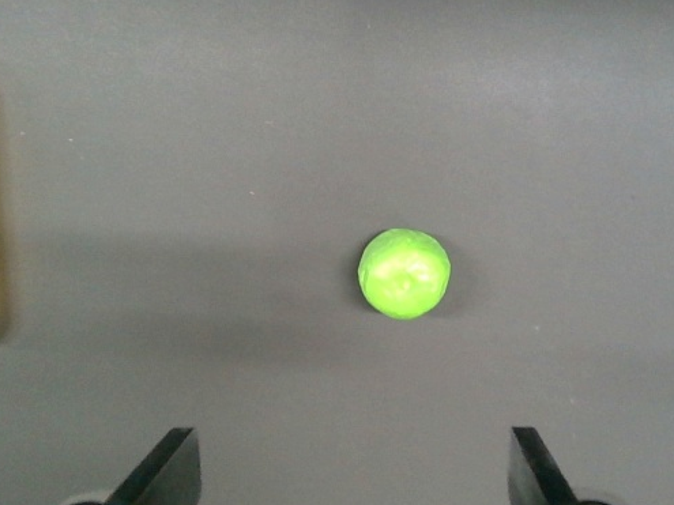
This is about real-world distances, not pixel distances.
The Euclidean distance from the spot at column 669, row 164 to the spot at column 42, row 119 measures 0.549 m.
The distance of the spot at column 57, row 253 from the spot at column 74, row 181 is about 0.071 m.
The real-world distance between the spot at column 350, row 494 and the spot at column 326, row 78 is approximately 0.407 m.
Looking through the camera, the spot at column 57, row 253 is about 0.505 m away.
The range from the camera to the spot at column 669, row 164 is 0.438 m.
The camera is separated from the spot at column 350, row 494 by 0.537 m.
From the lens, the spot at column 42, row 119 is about 0.479 m away.
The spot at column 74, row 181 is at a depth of 0.489 m.
